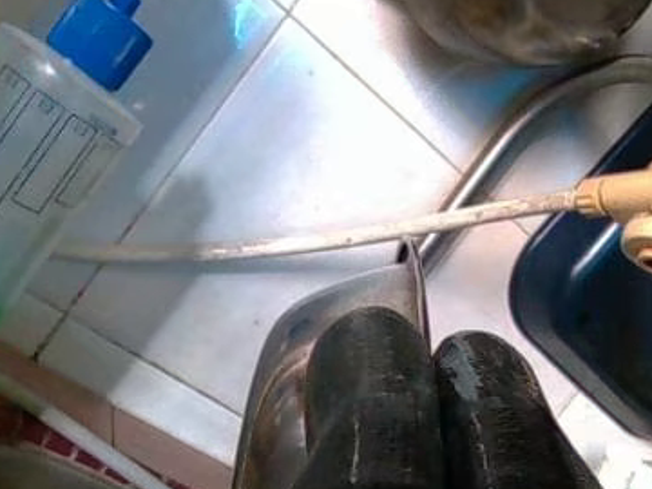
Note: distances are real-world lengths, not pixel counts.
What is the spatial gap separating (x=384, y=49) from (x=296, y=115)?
0.236 feet

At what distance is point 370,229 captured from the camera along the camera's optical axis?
441 millimetres

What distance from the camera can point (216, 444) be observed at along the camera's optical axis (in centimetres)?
50.2

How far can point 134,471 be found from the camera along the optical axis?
0.404 m

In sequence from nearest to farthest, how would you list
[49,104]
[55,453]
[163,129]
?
1. [49,104]
2. [55,453]
3. [163,129]

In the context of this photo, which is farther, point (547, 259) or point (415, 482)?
point (547, 259)

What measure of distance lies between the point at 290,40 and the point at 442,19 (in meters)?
0.102

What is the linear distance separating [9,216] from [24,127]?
0.104 feet

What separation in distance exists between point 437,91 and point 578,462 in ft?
1.465

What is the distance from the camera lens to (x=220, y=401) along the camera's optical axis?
0.498m

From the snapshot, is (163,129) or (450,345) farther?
(163,129)

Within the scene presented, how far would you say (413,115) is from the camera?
49.3cm

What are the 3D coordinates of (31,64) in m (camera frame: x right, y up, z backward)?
(-0.099, 0.060, -0.258)

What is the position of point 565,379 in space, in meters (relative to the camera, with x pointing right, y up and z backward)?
(0.200, -0.114, -0.589)

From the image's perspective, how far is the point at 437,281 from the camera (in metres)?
0.530

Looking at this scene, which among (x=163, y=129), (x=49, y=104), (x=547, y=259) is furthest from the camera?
(x=547, y=259)

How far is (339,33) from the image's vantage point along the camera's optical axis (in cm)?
47.1

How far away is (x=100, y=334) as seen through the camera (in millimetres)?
462

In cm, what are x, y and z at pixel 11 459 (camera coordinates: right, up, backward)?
(-15.7, -10.8, -36.4)

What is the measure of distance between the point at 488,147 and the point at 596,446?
0.998ft

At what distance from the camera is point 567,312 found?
508 mm

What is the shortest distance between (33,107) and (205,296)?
0.238m
